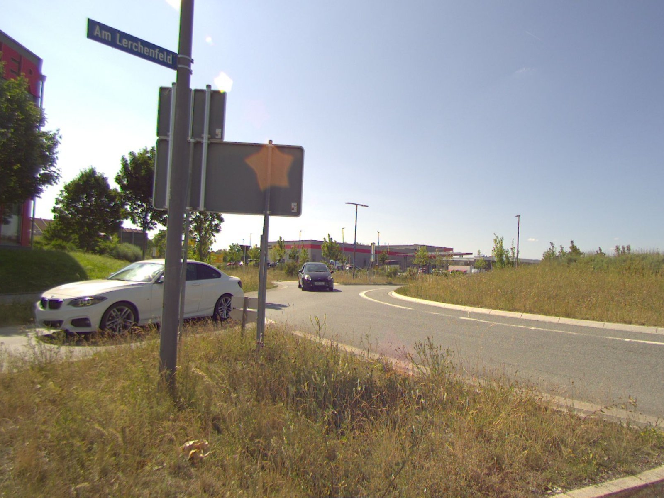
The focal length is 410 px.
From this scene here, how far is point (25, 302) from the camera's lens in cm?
1031

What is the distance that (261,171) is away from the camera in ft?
17.6

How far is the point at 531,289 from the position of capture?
14.2m

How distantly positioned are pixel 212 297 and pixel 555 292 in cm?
1113

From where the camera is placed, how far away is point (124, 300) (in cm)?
767

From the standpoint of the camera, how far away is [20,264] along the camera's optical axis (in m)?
17.0

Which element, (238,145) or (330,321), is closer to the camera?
(238,145)

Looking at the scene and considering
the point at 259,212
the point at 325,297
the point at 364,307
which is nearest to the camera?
the point at 259,212

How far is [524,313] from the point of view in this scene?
10.9 m

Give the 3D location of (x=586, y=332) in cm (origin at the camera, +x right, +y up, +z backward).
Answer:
(527, -165, -825)

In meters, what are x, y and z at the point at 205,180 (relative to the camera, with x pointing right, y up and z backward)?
(-1.62, 0.85, -5.34)

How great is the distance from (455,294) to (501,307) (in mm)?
2998

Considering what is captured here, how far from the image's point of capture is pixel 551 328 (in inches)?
341

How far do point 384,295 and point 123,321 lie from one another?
10917 millimetres

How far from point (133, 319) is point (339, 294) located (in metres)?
9.88

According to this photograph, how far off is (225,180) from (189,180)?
465 mm

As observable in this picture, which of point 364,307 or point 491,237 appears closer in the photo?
point 364,307

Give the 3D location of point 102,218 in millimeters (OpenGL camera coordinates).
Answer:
(-23957, 3062, -43737)

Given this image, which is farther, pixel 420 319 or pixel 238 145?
pixel 420 319

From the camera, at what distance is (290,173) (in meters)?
5.38

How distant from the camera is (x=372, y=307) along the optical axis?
40.1ft

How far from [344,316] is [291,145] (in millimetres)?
5666

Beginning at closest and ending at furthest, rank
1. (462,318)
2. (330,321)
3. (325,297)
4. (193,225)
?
(330,321), (462,318), (325,297), (193,225)
